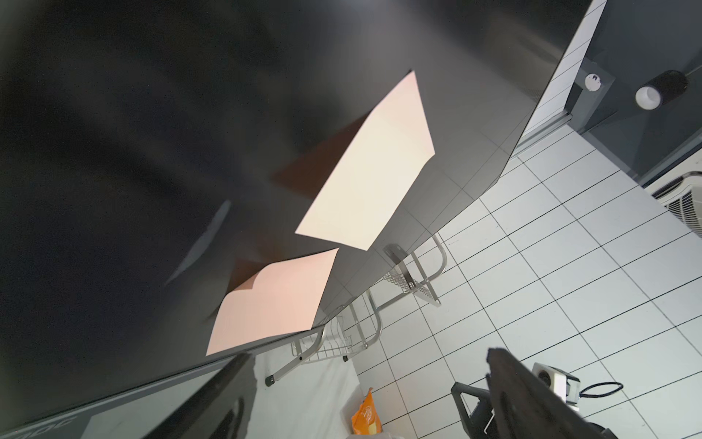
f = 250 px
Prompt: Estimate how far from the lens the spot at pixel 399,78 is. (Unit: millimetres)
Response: approx. 91 mm

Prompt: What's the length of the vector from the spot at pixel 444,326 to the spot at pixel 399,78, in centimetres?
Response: approx. 77 cm

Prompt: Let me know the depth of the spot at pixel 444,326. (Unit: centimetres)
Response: approx. 73 cm

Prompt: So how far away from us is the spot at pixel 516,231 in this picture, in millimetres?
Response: approx. 716 mm

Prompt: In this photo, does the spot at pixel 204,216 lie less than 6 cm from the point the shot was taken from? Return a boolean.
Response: false

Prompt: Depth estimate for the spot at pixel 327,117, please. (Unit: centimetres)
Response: approx. 8 cm

